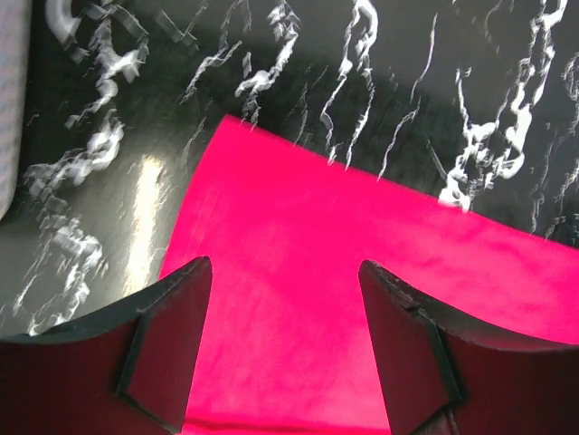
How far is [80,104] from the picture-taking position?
0.213m

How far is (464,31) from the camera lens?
0.233 metres

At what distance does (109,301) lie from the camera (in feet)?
0.824

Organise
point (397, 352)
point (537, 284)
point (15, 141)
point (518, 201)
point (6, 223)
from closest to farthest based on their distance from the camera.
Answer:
point (397, 352) < point (15, 141) < point (6, 223) < point (518, 201) < point (537, 284)

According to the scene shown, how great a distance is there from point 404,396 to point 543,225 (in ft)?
0.866

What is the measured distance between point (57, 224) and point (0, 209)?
3.1cm

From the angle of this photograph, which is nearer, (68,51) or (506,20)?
(68,51)

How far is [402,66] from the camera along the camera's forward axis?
0.768 ft

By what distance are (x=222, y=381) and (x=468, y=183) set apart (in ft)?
0.807

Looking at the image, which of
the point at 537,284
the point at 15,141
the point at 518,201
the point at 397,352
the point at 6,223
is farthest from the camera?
the point at 537,284

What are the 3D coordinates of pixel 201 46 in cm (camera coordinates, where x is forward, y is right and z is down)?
(21.4, -5.5, -10.6)

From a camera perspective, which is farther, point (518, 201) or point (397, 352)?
point (518, 201)

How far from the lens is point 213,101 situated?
0.733ft

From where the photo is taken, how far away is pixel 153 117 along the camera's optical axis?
0.221 meters

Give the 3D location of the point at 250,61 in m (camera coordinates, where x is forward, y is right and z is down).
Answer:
(0.220, -0.025, -0.100)

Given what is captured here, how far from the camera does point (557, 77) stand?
25.2 centimetres

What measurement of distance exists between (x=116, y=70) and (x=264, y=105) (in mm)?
91

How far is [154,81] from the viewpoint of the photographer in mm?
215

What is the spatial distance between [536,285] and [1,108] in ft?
1.291

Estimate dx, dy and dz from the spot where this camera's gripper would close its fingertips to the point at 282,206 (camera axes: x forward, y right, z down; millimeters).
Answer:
(100, -4, -30)

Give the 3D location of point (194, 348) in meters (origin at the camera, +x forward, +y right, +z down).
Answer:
(0.122, -0.034, 0.044)

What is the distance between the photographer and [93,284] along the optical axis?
246 millimetres

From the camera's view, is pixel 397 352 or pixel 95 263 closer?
pixel 397 352

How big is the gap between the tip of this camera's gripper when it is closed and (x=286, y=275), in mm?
117

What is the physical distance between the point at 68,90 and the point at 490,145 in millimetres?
287

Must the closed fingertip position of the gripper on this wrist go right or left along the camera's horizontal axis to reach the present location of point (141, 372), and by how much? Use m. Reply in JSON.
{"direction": "left", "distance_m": 0.031}

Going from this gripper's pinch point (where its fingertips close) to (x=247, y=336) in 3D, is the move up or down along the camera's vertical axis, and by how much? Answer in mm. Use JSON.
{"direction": "down", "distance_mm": 71}
